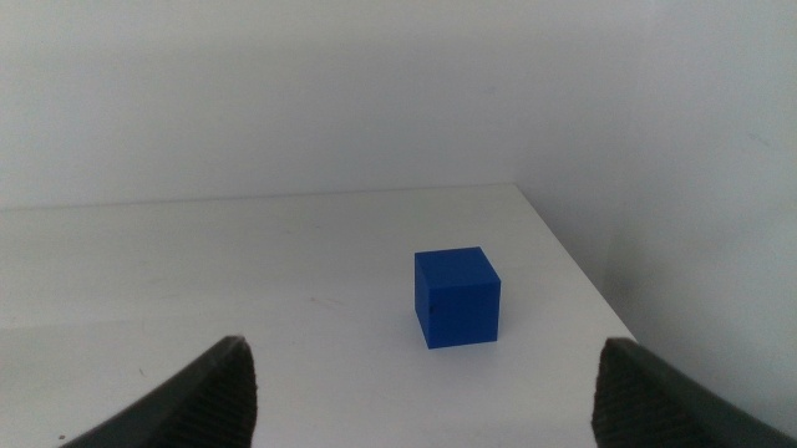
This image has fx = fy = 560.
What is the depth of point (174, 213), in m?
0.61
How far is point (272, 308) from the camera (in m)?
0.45
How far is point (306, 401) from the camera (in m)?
0.36
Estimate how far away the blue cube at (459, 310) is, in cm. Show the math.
Real span: about 7.0 cm
Edges: (454, 249), (462, 345)
Span in the image = sqrt((462 - 454)^2 + (345 - 249)^2) = 96 px
Distance = focal length * real span / span in the image = 560 * 7.0 / 96 = 40.8 cm
